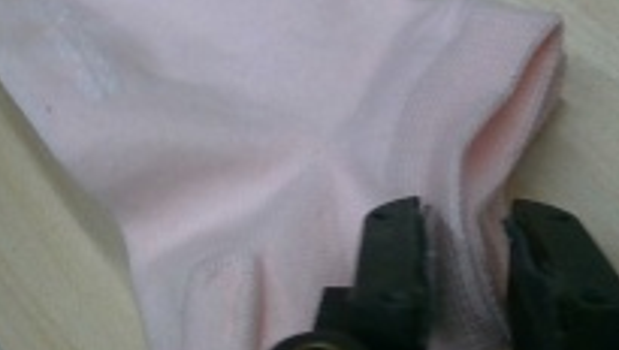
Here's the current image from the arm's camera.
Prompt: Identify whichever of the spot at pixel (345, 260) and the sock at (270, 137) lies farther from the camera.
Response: The sock at (270, 137)

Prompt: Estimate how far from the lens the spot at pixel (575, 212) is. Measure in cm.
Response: 12.2 cm

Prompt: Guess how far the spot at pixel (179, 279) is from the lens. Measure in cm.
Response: 12.1 cm

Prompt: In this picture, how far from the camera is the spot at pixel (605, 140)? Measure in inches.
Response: 4.9 in

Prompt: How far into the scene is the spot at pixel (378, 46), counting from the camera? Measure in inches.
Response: 5.2 in

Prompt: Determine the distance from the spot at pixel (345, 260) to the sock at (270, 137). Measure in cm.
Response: 3.6 cm

